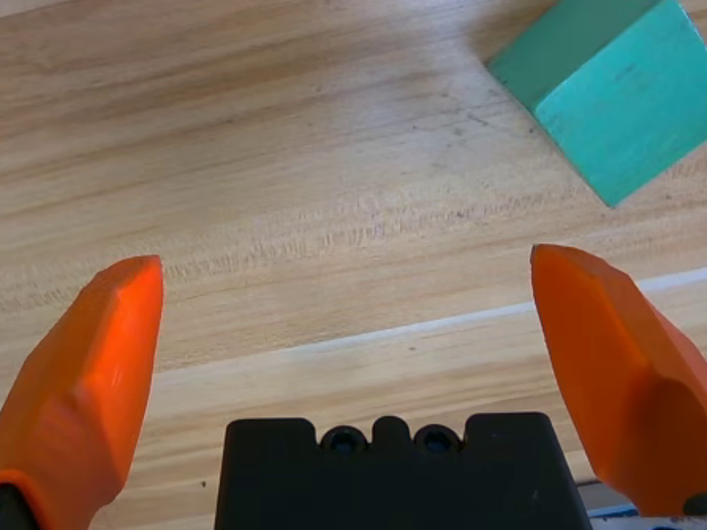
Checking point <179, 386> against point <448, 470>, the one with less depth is point <448, 470>.
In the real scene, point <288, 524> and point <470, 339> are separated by 0.191m, point to point.
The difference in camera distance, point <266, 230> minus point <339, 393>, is -0.046m.
